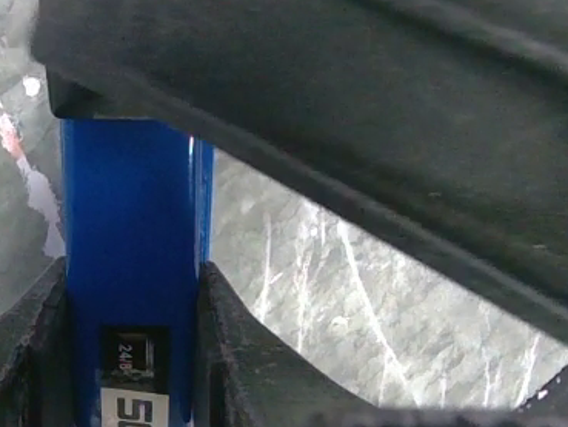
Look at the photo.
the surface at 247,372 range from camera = 9 centimeters
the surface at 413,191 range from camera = 8 centimeters
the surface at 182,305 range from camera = 12 centimeters
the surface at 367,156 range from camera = 8 centimeters
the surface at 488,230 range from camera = 8 centimeters
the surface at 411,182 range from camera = 8 centimeters
